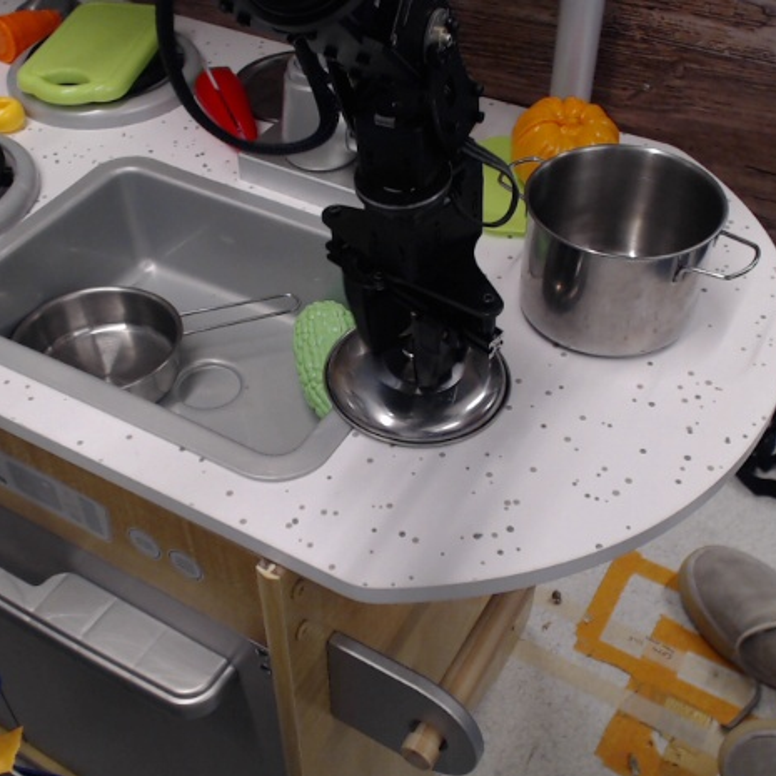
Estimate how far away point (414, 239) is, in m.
0.418
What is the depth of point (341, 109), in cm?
39.2
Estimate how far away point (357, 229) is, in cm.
46.0
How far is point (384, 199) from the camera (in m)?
0.402
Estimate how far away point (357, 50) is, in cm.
32.9
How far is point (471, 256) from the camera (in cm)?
44.2
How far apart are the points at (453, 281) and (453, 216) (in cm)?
2.7
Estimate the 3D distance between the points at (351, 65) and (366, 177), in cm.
6.0
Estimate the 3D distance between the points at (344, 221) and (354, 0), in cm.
18.1
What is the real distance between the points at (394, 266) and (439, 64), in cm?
10.4
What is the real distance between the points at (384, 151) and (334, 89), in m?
0.030
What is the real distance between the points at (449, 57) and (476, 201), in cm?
8.5
